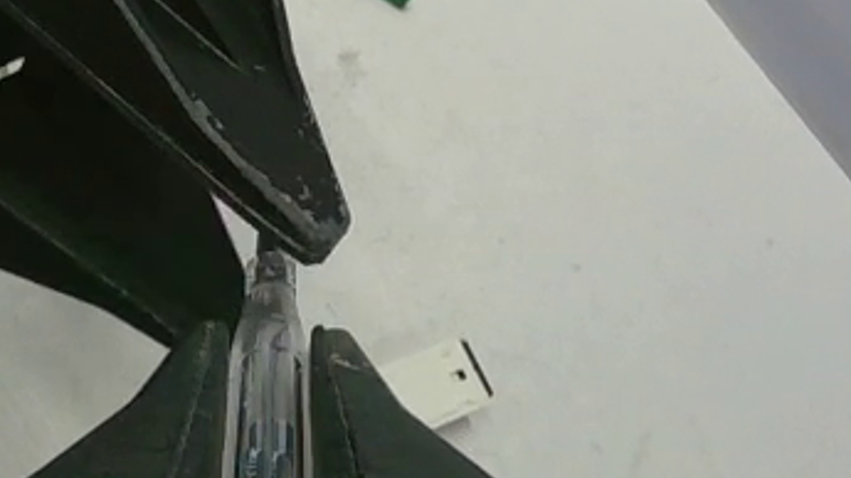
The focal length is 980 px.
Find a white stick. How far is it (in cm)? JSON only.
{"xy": [437, 378], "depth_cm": 37.0}
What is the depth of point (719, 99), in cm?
54.2
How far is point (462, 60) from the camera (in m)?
0.486
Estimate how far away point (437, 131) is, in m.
0.458
